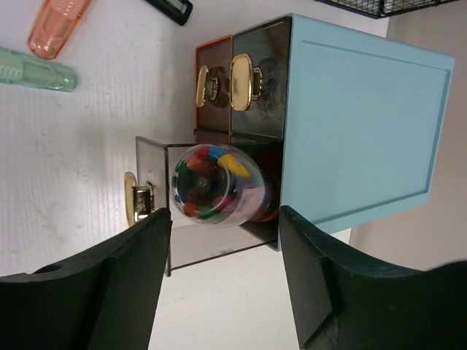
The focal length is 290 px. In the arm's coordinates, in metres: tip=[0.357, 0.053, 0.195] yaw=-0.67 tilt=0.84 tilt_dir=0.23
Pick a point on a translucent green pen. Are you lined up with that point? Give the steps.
Translucent green pen: at (23, 69)
Where the gripper would land, going straight down: (220, 212)
Offset right in the picture: about -0.076 m
Offset up in the picture: about 0.083 m
Picture right, in the arm's axes = (cos(yaw), sin(yaw)) = (cos(-0.67), sin(-0.67)) = (0.784, -0.621)
Picture up, in the arm's axes = (-sin(yaw), cos(yaw)) = (0.621, 0.784)
Move = offset right * picture right + offset up * picture up = -0.076 * (0.784, -0.621) + 0.083 * (0.621, 0.784) = (-0.008, 0.112) m
New position = tip + move = (0.357, 0.053) + (-0.008, 0.112) = (0.349, 0.165) m
Distance to move = sqrt((-0.008)^2 + 0.112^2) = 0.112 m
Lined up (within 0.02 m)? 0.112 >= 0.02, so no
